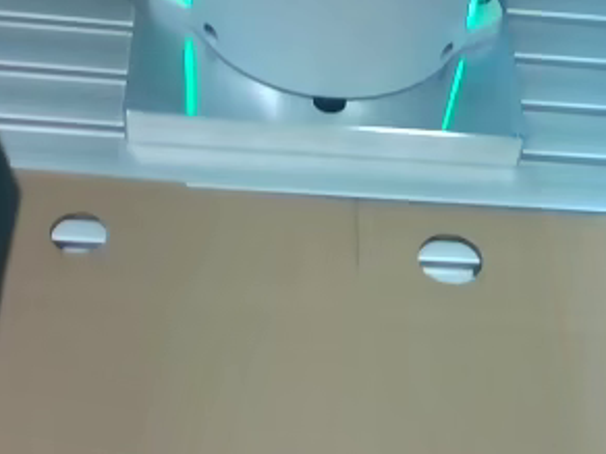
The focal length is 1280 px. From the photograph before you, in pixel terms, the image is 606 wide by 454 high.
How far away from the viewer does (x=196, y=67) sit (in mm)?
631

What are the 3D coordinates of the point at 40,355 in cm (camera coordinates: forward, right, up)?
(54.3, -10.9, -5.4)

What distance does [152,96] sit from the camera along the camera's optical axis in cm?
61.4

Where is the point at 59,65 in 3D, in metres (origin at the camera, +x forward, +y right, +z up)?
(0.658, -0.119, 0.079)

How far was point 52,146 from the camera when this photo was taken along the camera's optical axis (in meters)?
0.621

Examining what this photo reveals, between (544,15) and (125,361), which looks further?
(544,15)

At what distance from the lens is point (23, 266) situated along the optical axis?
57.4cm

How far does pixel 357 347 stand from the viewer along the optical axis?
1.836 feet

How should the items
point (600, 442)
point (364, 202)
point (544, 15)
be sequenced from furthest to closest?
point (544, 15) > point (364, 202) > point (600, 442)

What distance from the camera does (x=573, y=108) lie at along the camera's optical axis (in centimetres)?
67.6

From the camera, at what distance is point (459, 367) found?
0.555m

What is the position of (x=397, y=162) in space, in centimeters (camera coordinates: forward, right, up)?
(63.1, 4.6, 3.2)

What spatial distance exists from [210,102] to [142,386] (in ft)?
0.491

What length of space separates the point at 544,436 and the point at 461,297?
81mm

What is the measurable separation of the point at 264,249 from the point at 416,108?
10.6 cm

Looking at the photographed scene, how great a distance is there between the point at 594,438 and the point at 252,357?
0.495ft

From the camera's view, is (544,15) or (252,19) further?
(544,15)

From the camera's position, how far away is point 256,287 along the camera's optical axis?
1.895 ft

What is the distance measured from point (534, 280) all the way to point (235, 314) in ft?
0.461

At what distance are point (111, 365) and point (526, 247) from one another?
203 millimetres

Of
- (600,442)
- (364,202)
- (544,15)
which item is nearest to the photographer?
(600,442)

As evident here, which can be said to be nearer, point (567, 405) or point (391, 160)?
point (567, 405)

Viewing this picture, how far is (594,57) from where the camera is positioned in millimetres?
708
